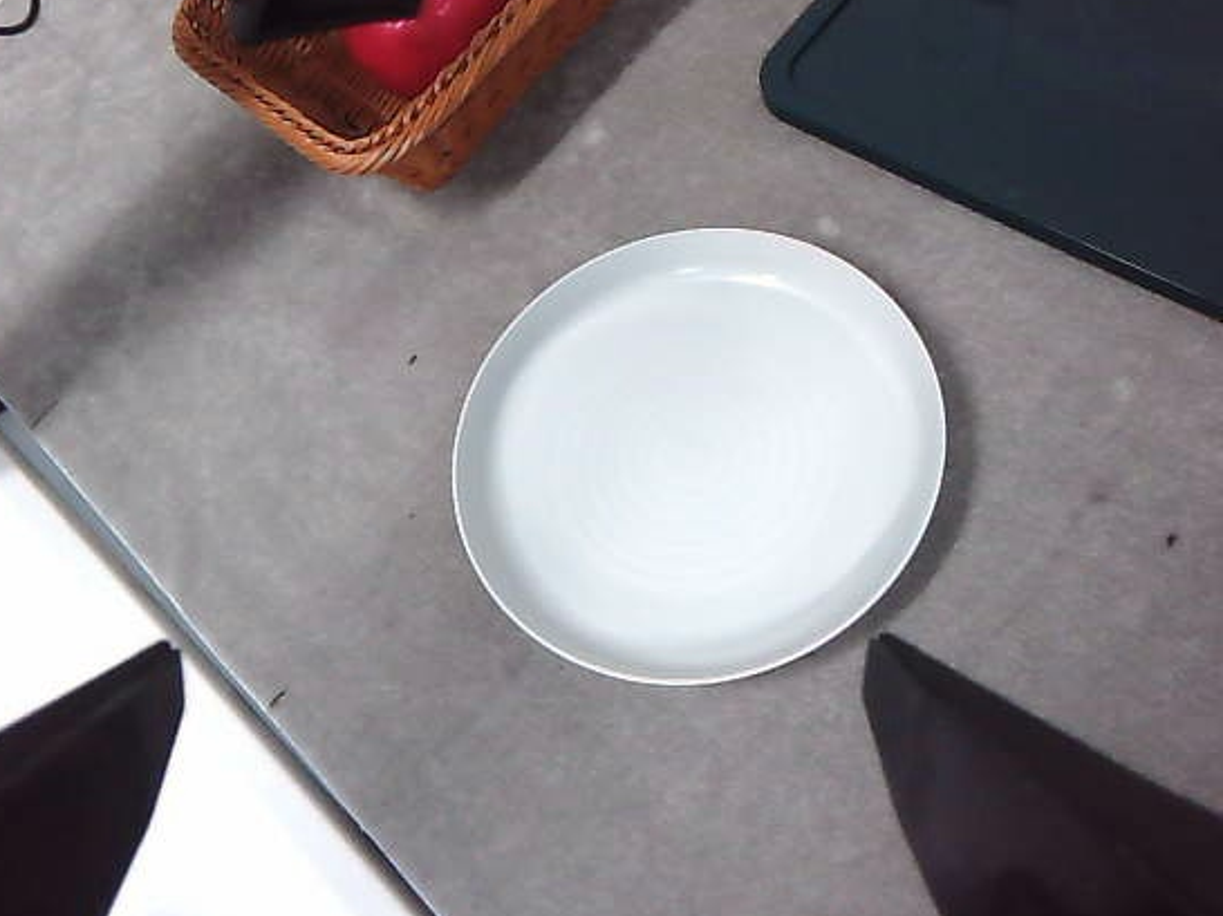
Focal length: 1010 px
1. To put the dark tray at <1015, 48> dead centre, is aiming the camera a bit more to the right the correct fix?
yes
2. Going by the picture, should the dark tray at <1015, 48> be shifted left or right to make it less off-centre?
left
